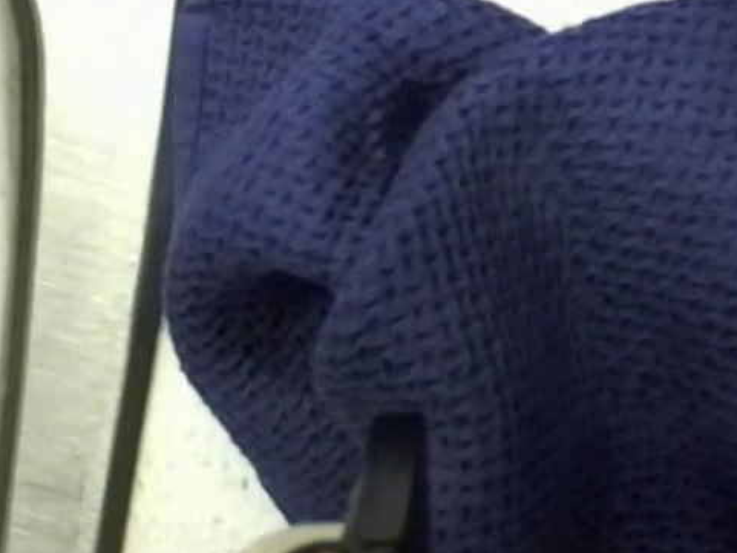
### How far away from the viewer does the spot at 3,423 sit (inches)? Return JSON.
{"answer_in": 11.3}

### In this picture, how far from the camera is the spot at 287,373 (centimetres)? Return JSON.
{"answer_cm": 22.6}

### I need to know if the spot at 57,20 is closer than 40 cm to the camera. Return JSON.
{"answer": true}

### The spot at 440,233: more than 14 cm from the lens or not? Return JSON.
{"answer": true}

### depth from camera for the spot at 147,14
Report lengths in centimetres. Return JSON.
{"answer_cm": 25.4}

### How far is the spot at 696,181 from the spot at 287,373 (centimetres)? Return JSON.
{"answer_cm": 8.8}

